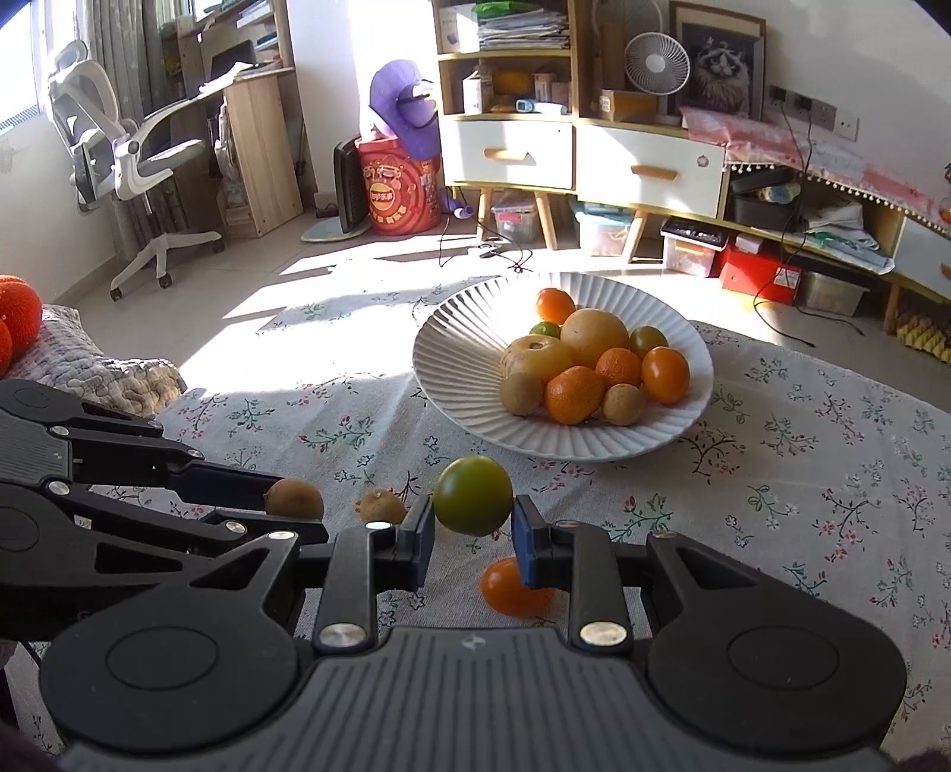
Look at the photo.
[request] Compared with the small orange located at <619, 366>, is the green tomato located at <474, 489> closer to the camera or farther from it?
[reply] Closer
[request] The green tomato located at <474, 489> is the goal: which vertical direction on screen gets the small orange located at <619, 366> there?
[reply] Down
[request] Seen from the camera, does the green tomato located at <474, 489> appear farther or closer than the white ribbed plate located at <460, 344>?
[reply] Closer
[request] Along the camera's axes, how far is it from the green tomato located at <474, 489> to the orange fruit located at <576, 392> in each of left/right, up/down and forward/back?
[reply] Right: 6.0 centimeters; up: 3.4 centimeters; forward: 11.1 centimeters
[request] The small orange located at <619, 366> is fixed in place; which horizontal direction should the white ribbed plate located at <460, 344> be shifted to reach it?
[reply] Right
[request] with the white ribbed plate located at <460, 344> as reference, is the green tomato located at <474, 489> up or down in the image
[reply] Down
